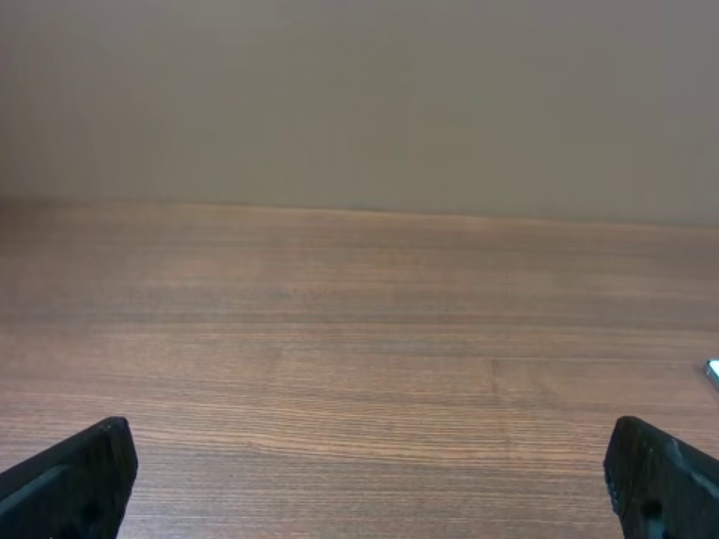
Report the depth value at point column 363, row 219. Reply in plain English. The camera sees point column 363, row 219 at a depth of 23.7 inches.
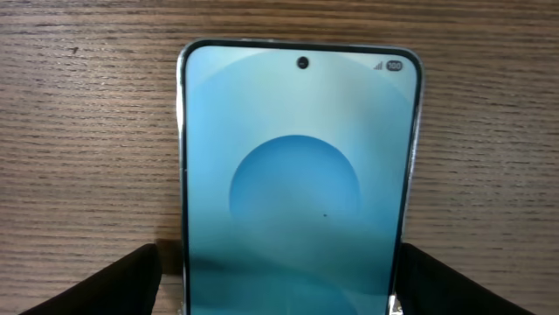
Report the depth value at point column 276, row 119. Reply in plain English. The camera sees point column 276, row 119 at a depth of 3.2 inches.
